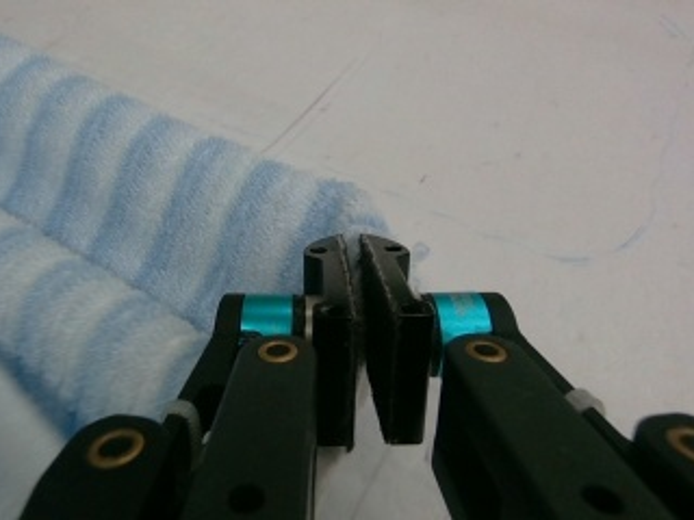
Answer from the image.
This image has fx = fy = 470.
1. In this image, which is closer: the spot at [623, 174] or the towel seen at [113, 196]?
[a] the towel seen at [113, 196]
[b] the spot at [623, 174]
a
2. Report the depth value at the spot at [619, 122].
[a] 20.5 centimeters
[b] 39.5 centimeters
a
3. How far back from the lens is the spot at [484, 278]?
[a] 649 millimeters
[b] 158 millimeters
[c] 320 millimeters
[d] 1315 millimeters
b
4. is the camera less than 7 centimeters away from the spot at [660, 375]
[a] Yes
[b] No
b
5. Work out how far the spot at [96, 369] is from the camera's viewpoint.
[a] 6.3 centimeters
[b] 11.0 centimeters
b
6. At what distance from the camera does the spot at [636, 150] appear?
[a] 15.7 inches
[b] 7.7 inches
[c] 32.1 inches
b
